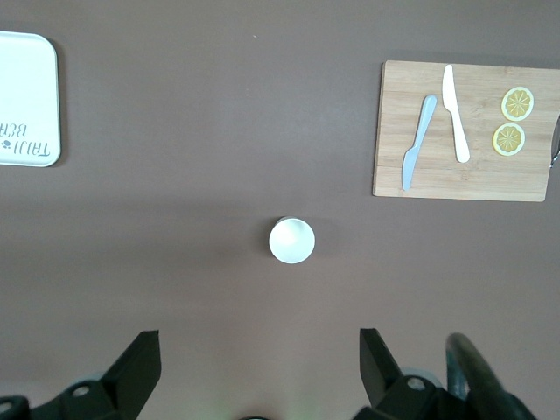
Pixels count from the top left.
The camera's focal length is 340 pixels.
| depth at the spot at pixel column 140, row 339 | 0.137 metres |
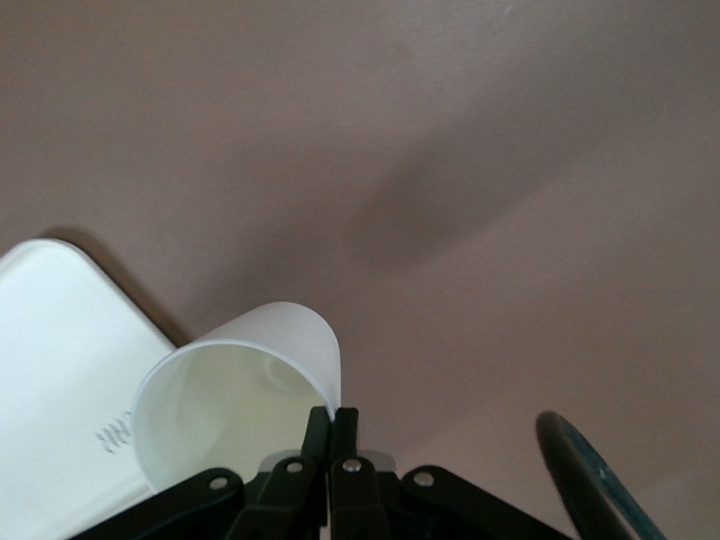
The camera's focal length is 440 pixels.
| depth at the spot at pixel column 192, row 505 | 0.100 metres |
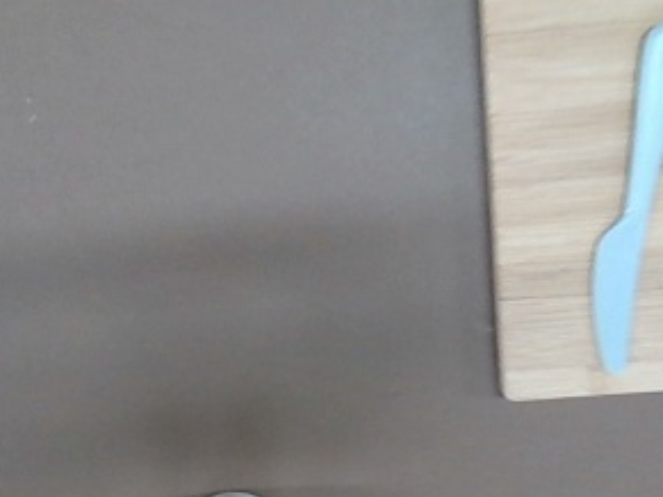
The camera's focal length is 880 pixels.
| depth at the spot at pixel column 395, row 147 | 0.472 metres |
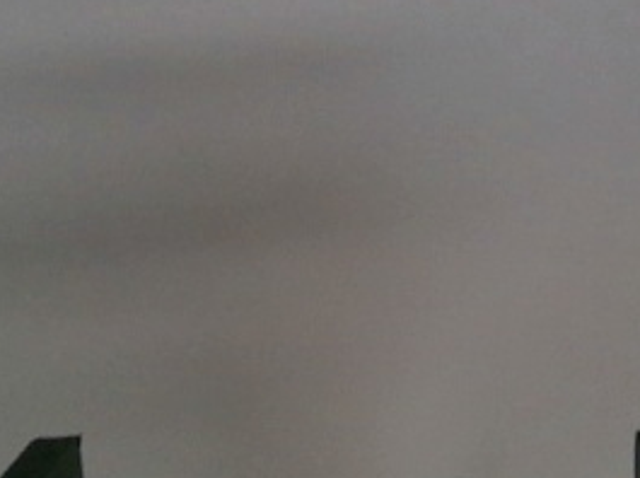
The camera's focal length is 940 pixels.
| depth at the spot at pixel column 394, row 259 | 0.664 metres |
